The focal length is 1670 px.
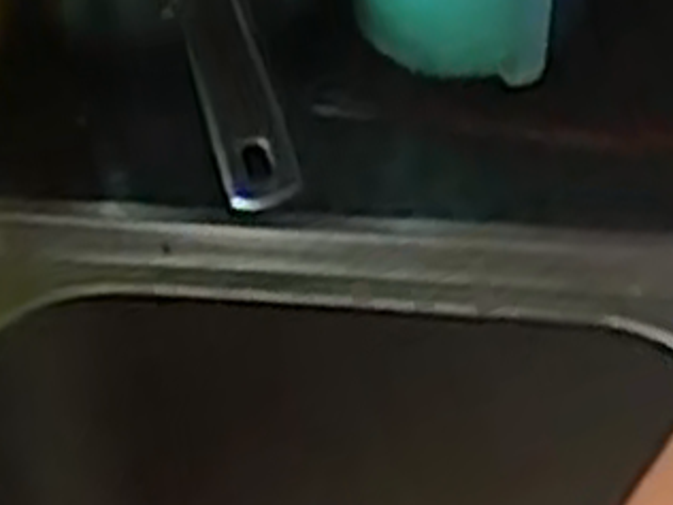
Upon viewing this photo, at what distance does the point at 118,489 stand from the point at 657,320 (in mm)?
274

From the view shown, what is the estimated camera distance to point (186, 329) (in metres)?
0.78

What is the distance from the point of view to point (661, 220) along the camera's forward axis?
27.14 inches

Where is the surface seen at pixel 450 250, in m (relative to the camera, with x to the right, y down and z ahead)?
(0.045, -0.001, 0.672)

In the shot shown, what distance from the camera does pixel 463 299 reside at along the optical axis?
2.174 ft

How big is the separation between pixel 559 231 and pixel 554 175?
0.086 feet

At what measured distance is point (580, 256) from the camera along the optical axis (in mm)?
671

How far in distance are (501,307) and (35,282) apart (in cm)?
18.5

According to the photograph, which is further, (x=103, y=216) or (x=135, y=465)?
(x=135, y=465)

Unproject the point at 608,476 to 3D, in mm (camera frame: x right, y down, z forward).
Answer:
(115, 95, 721)

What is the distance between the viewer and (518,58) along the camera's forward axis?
70.0 centimetres

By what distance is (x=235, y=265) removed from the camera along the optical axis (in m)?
0.67

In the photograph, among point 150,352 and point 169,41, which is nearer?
point 169,41

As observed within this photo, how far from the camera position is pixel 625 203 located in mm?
688

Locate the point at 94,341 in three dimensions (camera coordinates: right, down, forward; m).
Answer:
(-0.112, 0.042, 0.768)

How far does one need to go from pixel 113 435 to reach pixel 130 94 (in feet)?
0.55

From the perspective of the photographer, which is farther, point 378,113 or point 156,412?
point 156,412

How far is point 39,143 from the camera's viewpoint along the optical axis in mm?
723

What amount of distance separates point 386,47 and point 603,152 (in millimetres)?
102

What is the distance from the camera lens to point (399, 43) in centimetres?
71.7

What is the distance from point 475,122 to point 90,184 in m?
0.17
